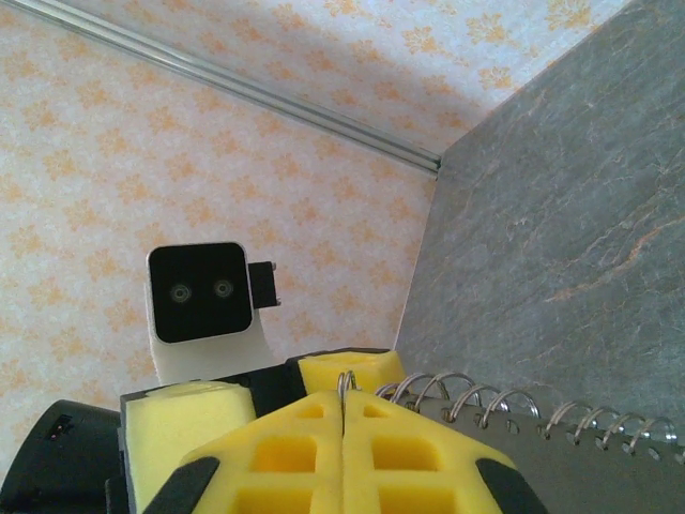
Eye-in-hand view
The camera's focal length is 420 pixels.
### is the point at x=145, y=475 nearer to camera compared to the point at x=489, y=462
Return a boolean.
false

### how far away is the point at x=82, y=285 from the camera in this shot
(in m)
roughly 0.710 meters

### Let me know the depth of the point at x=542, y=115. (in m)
roughly 0.519 meters

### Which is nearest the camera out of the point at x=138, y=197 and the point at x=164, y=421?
the point at x=164, y=421

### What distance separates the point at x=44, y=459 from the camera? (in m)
roughly 0.193 meters

